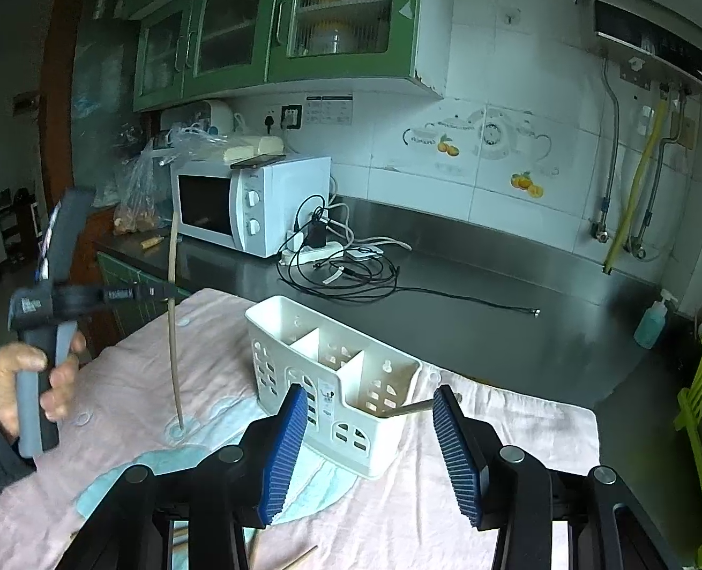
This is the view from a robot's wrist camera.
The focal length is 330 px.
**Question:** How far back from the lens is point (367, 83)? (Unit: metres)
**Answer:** Point (367, 83) sits about 0.695 metres away.

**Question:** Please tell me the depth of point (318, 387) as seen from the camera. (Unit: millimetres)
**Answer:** The camera is 301 millimetres from point (318, 387).

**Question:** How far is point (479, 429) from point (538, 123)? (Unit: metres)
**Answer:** I get 0.923 metres.

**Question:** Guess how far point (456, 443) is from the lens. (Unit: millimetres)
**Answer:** Maybe 87 millimetres.

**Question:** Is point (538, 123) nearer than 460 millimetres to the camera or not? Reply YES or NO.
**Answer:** NO

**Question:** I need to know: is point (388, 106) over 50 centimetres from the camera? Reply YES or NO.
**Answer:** YES

